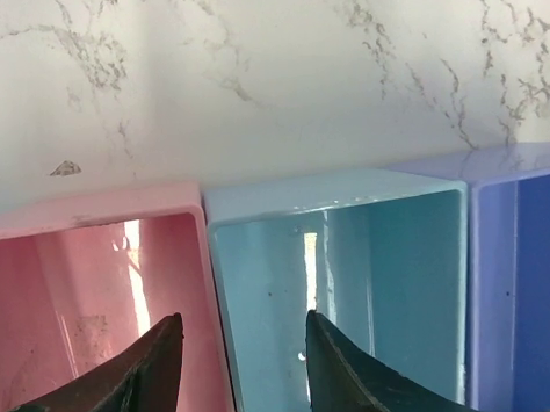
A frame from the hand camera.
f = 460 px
Input: whats the distance gripper tips -> the pink tray near (67,288)
[A] 88 mm [B] 29 mm [C] 152 mm [D] 51 mm
Output: A
Input: whats the distance gripper tips -> the light blue tray near (381,288)
[A] 81 mm [B] 173 mm
Output: A
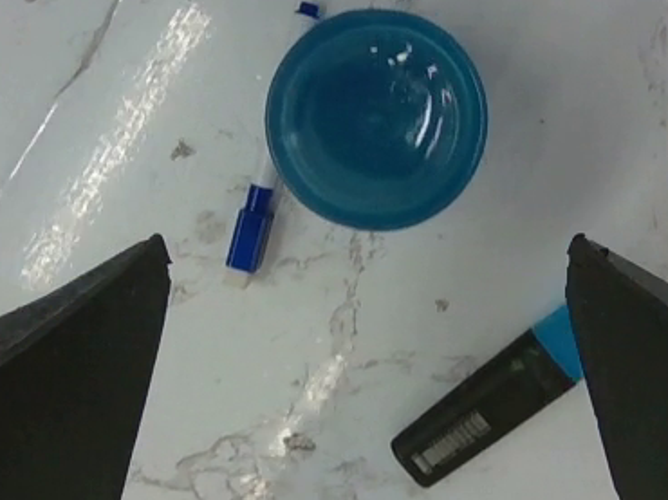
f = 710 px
Input: whats the distance gripper tips -> the round blue pot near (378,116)
[A] 63 mm [B] 88 mm
Output: A
Input: whats the distance gripper tips -> the blue-ended highlighter
[A] 42 mm [B] 22 mm [C] 147 mm [D] 79 mm
Output: C
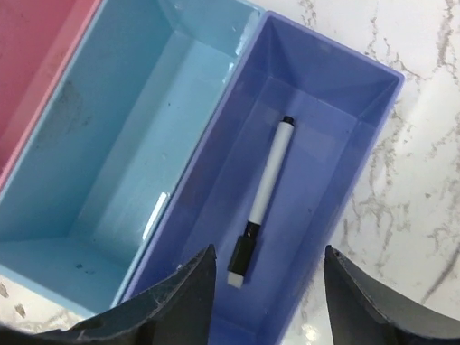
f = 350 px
Input: whats the distance gripper tips -> the violet-blue tray near (370,135)
[A] 82 mm [B] 50 mm
Output: A
Input: whats the distance gripper tips -> the light blue tray near (122,171)
[A] 141 mm [B] 257 mm [C] 467 mm
Output: A
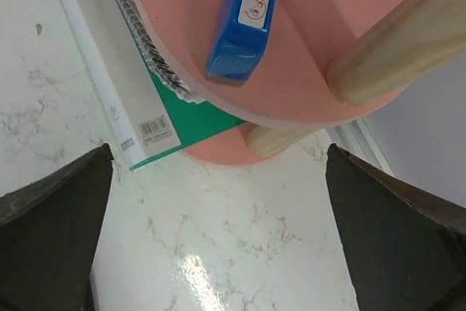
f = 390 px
Input: whats the distance gripper tips -> the blue eraser near (244,20)
[A] 53 mm [B] 241 mm [C] 146 mm [D] 88 mm
Output: A
